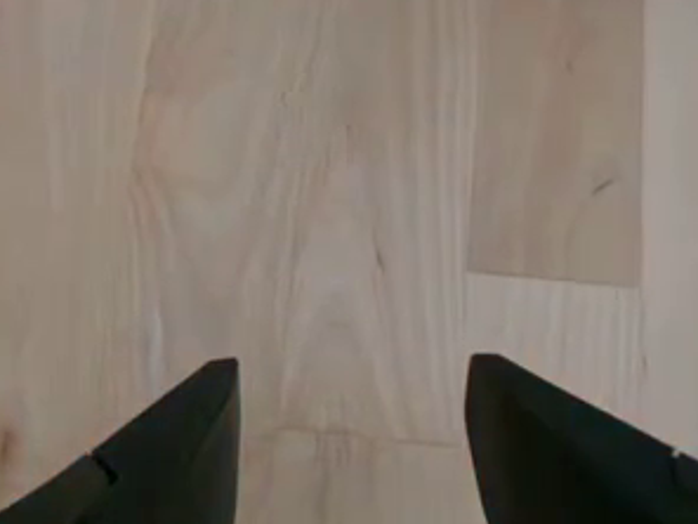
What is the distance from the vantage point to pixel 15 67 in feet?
0.682

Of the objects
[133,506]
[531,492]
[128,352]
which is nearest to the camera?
[133,506]

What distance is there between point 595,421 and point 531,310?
0.422 ft

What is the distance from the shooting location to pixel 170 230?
0.205m

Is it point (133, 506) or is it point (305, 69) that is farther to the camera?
point (305, 69)

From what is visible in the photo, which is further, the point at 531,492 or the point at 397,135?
the point at 397,135

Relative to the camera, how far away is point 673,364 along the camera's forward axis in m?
0.214

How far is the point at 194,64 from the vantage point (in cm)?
21.4

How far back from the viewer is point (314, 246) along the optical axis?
0.208 metres

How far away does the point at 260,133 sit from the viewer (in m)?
0.212

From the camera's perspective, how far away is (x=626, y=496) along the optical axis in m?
0.069

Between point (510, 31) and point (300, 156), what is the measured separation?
0.073 meters

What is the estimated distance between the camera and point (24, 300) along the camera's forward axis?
197 millimetres

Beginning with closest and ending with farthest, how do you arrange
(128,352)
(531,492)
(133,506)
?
(133,506) → (531,492) → (128,352)

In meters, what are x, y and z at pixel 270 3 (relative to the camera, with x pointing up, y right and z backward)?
(0.075, -0.023, -0.220)

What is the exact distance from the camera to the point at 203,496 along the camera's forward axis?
0.078 metres

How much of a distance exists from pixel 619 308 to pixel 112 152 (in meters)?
0.145

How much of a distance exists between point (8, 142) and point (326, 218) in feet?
0.298

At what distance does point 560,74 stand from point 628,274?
0.198 feet

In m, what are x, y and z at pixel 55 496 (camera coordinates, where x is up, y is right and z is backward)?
(-0.020, -0.025, -0.063)

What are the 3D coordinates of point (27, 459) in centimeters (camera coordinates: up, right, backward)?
(-5.1, -8.3, -18.9)

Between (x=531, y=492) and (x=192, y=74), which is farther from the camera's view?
(x=192, y=74)
